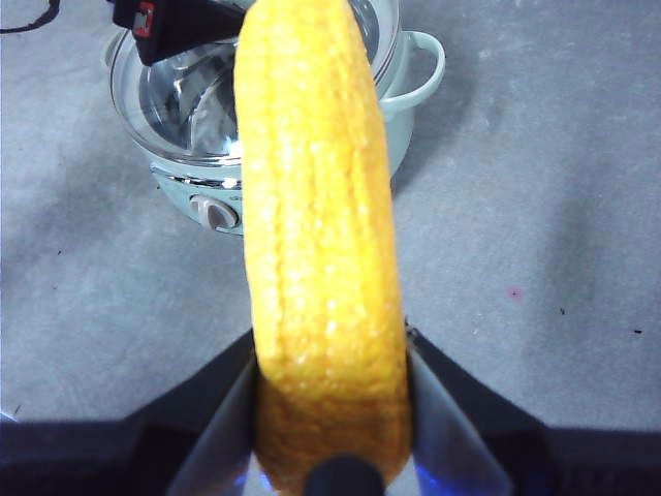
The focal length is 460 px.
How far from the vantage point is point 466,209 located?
41.8cm

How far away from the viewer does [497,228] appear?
15.92 inches

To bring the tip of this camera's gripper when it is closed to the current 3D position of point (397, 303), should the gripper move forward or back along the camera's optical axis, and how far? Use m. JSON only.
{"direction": "back", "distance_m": 0.029}

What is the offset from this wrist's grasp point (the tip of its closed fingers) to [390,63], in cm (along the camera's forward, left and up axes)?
(19.8, -3.7, 15.6)

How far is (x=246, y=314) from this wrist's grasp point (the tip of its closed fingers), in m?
0.295

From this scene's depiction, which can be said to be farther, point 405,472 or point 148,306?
point 148,306

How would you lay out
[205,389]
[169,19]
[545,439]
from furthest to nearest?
[169,19] > [205,389] > [545,439]

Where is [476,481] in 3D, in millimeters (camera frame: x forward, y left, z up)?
(81, -24, -41)

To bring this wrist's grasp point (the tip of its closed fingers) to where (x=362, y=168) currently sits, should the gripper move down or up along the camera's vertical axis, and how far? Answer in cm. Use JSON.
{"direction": "up", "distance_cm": 4.3}

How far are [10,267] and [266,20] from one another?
0.504m

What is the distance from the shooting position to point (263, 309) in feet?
0.339

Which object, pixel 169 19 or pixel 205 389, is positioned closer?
pixel 205 389

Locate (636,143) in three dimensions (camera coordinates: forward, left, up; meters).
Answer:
(0.414, -0.263, 0.091)

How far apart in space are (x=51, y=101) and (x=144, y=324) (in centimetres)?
35.7

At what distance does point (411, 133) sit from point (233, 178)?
0.581ft

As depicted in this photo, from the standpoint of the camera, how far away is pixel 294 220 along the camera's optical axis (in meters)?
0.101

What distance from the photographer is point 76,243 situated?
19.08 inches

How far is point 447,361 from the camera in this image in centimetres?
10.9

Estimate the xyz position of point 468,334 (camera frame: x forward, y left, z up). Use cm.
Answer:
(37.1, -10.3, -7.0)

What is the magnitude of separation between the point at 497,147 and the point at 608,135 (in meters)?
0.096

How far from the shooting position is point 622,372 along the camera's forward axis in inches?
13.30

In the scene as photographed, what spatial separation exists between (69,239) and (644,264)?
0.536 meters

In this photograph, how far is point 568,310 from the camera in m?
0.364

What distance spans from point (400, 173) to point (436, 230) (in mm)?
72

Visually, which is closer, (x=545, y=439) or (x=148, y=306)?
(x=545, y=439)

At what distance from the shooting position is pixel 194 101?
435mm

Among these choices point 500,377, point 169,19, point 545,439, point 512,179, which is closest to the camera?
point 545,439
